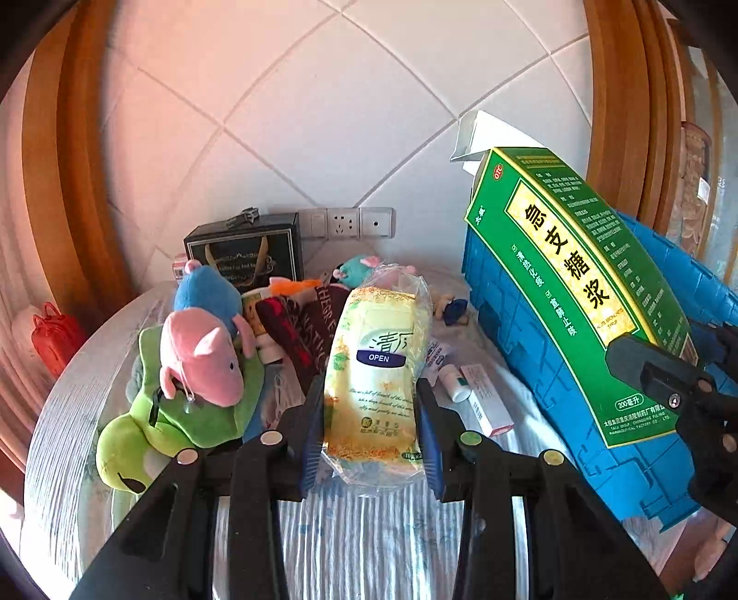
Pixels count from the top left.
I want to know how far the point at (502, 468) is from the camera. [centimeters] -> 6.1 cm, roughly.
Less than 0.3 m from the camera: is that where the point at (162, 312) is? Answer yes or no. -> No.
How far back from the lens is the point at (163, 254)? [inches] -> 27.1 in.
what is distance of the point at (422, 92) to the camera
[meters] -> The camera is 0.518 m from the point at (422, 92).
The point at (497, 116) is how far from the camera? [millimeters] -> Around 547 mm.
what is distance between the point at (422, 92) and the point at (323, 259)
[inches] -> Approximately 20.1 in.
